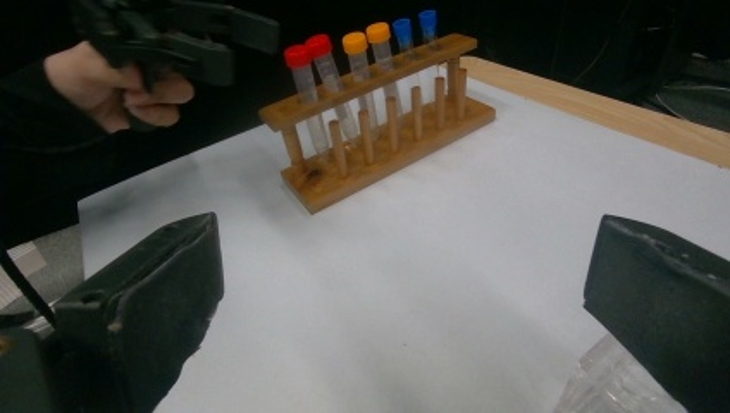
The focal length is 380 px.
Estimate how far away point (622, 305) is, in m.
0.074
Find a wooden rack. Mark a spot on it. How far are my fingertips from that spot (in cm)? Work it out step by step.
Where the fingertips would meet: pixel (393, 227), depth ≈ 11.2 cm
Wooden rack: pixel (326, 176), depth ≈ 36.8 cm
Forward = object depth - fingertip depth = 36.8 - 11.2 = 25.6 cm
Right of the fingertips ≈ -4.6 cm
Down from the fingertips ≈ -3.5 cm
Distance = sqrt(forward^2 + right^2 + down^2) = sqrt(25.6^2 + (-4.6)^2 + (-3.5)^2) = 26.2 cm
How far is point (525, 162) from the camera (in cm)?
36.4
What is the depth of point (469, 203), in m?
0.331
